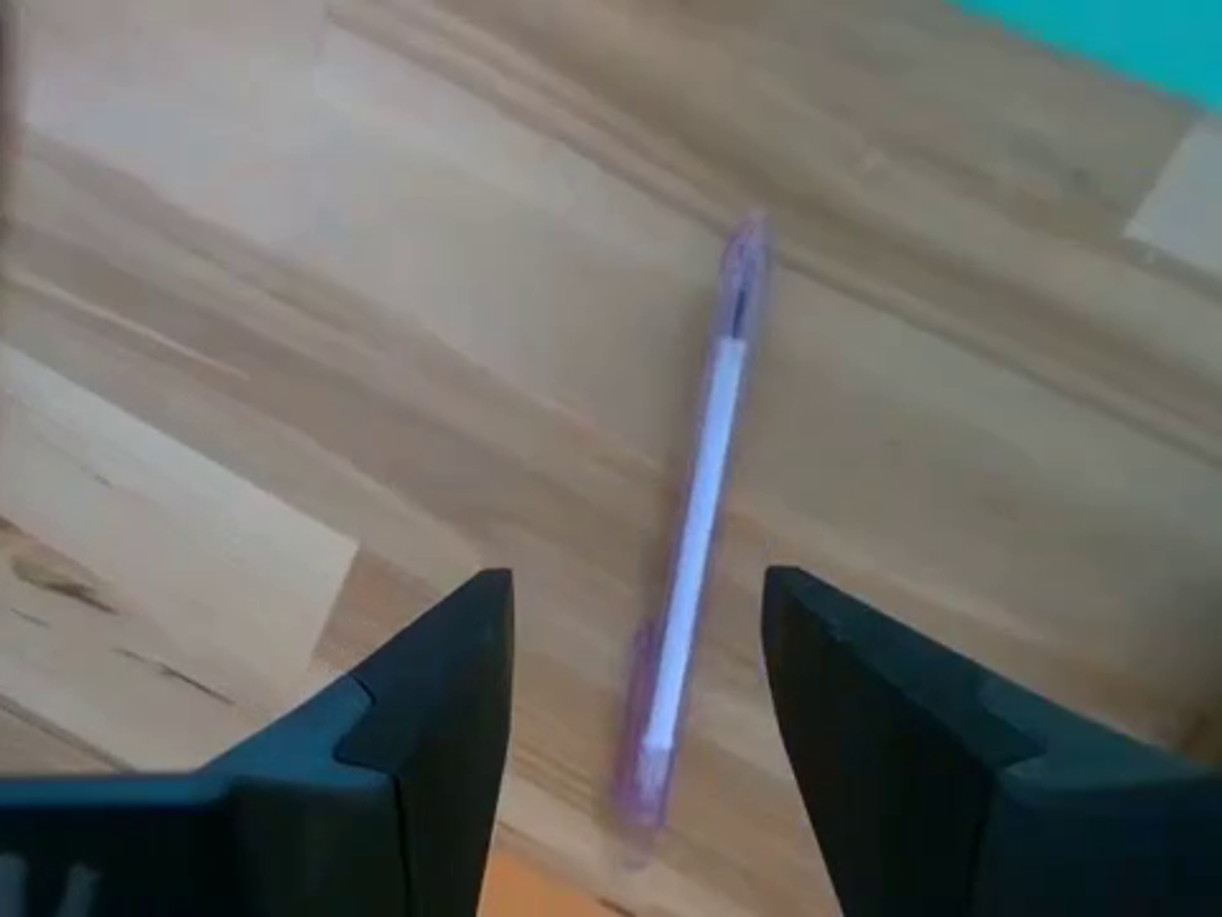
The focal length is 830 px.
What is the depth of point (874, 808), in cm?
7.6
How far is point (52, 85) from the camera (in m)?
0.200
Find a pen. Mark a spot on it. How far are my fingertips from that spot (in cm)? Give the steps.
Where the fingertips would meet: at (653, 604), depth ~ 10.9 cm
Pen: at (665, 640), depth ~ 18.8 cm
Ahead = object depth - fingertip depth = 18.8 - 10.9 = 7.9 cm
Right of the fingertips ~ 1.0 cm
Down from the fingertips ~ 2.2 cm
Total distance = sqrt(ahead**2 + right**2 + down**2) = sqrt(7.9**2 + 1.0**2 + 2.2**2) = 8.3 cm
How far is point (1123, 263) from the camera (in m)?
0.160
